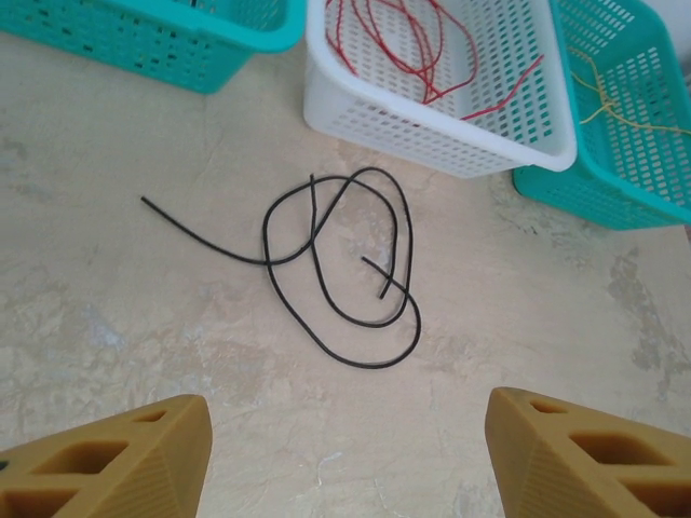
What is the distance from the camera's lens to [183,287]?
289 mm

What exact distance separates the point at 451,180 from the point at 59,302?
0.364 metres

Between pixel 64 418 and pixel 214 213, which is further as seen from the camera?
pixel 214 213

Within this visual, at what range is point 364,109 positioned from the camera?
31.1 cm

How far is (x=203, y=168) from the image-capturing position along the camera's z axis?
1.056 feet

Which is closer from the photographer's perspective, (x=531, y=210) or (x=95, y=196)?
(x=95, y=196)

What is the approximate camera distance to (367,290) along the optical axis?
1.167 feet

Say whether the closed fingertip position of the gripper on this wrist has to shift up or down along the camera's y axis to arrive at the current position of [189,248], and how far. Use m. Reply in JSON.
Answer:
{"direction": "up", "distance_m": 0.040}

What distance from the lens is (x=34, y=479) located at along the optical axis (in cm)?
6.1

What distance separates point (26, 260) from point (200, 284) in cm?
10.2

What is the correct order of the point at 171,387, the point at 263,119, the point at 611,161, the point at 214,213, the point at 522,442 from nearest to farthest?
the point at 522,442 → the point at 171,387 → the point at 214,213 → the point at 263,119 → the point at 611,161

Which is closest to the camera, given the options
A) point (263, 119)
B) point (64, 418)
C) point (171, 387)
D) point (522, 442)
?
point (522, 442)

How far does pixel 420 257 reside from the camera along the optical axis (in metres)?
0.394

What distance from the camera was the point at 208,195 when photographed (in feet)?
1.041

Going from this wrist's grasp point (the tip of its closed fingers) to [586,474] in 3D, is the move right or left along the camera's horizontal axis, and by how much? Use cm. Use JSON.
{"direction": "right", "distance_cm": 3.4}

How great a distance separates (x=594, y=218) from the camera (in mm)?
522

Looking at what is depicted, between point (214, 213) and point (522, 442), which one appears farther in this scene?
point (214, 213)

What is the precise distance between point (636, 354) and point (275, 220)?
0.466 meters

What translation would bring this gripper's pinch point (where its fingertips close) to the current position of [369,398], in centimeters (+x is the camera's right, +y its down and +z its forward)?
(2.1, 7.6, 23.3)

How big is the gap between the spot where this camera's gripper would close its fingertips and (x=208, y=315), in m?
0.218

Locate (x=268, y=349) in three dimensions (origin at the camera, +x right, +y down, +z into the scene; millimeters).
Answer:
(-52, 67, 303)

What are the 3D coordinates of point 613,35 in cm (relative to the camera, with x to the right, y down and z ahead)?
(40.3, -32.7, 61.6)

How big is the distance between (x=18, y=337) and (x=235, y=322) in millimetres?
125

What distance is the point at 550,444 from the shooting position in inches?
2.63

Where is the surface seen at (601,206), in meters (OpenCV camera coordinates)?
(0.300, -0.057, 0.479)

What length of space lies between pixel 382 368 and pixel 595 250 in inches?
14.21
